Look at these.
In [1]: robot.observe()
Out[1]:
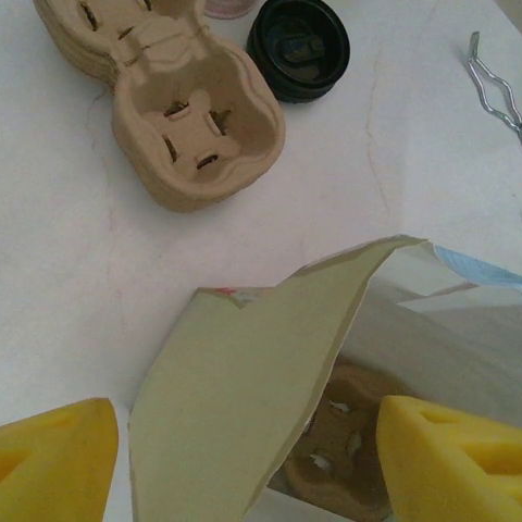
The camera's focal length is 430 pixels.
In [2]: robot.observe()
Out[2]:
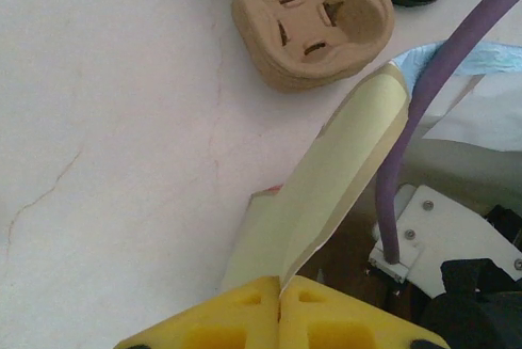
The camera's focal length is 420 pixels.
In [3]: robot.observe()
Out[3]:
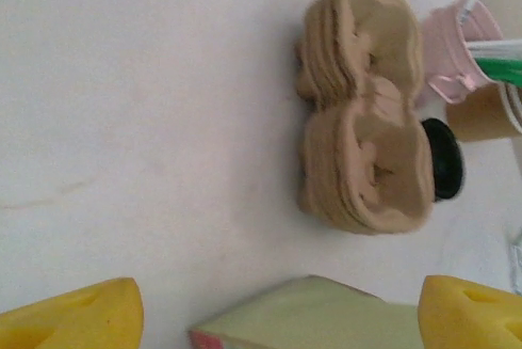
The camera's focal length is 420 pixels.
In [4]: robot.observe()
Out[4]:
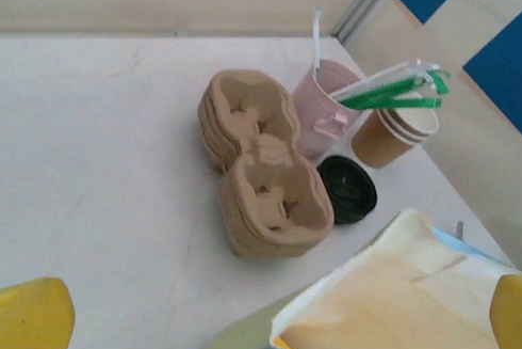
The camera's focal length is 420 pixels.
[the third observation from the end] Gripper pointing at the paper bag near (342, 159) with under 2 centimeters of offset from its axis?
nope
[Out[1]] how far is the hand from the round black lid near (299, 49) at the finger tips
about 37.1 centimeters
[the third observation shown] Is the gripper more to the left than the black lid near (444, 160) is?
yep
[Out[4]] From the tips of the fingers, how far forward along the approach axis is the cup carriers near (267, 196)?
about 32.1 centimeters
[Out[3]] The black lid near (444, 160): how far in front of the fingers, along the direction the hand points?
about 35.2 centimeters
